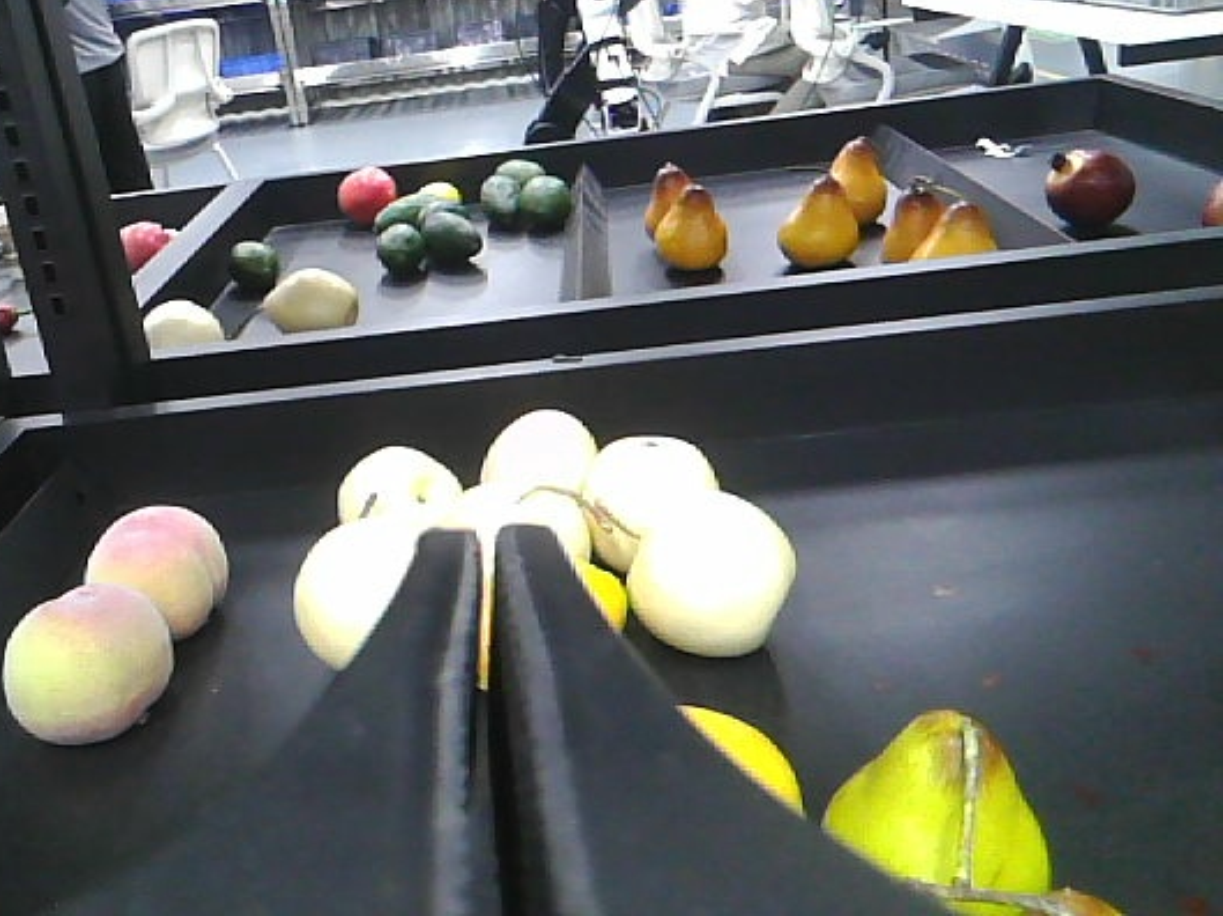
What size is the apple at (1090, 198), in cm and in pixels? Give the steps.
Physical size ≈ 7.4 cm
Edges: (1090, 151), (1090, 227)
Size in the image = 227 − 151 = 76 px
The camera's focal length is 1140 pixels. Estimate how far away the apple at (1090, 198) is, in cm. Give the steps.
Depth = focal length × physical size ÷ size in the image = 1140 × 7.4 ÷ 76 = 111.0 cm
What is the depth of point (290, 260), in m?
1.418
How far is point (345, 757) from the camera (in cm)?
7.5
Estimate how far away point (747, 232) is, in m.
1.289
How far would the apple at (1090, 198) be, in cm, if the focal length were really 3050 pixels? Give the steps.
Depth = focal length × physical size ÷ size in the image = 3050 × 7.4 ÷ 76 = 297.0 cm
